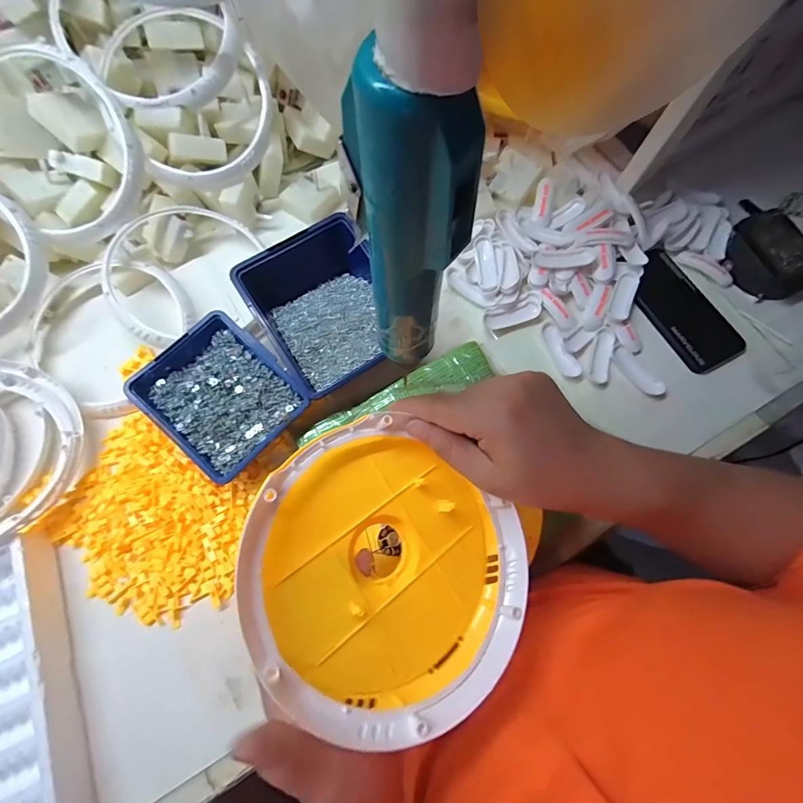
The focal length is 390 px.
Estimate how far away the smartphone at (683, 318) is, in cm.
47.0
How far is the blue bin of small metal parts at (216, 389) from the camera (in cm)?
40.6
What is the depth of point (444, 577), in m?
0.240
